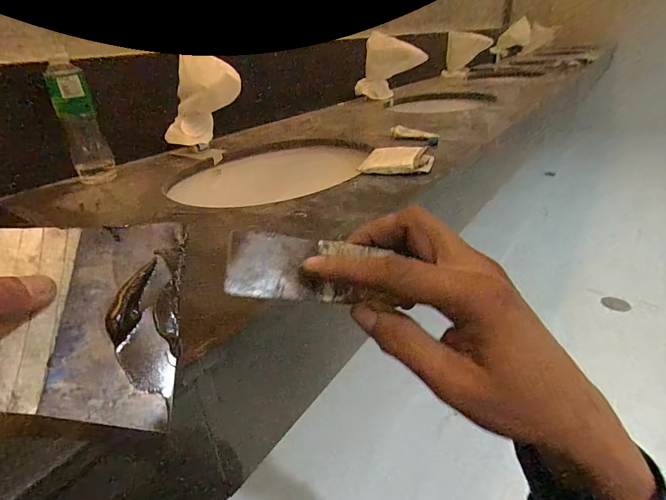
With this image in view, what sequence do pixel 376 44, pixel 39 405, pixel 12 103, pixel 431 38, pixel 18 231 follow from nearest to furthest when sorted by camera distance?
pixel 39 405 → pixel 18 231 → pixel 12 103 → pixel 376 44 → pixel 431 38

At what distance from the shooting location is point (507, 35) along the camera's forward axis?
2271 millimetres

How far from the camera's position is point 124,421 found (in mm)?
165

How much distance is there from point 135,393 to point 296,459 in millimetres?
937

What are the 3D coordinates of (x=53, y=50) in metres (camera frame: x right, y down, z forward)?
(-0.491, -0.350, 0.612)

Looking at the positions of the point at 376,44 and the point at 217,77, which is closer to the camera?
the point at 217,77

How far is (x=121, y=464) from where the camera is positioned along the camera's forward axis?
0.26m

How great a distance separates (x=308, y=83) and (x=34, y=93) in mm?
924

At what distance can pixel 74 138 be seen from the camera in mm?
602

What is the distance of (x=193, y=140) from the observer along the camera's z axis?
2.401 ft

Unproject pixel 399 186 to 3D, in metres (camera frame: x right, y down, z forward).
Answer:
(0.093, -0.091, 0.546)

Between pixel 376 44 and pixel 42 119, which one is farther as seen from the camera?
pixel 376 44

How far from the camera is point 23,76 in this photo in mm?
539

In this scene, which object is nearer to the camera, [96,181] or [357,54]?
[96,181]

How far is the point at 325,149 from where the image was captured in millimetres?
789

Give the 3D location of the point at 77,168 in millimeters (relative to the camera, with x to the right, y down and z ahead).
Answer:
(-450, -145, 619)

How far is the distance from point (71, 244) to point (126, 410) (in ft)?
0.30

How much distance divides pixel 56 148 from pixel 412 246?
0.67 metres

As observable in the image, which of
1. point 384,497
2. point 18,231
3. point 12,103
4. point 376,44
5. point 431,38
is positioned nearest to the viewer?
point 18,231

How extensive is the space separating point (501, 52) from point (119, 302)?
2.64 meters

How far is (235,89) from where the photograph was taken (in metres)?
0.67

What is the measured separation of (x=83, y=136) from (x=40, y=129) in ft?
0.21

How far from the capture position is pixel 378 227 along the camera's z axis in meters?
0.22
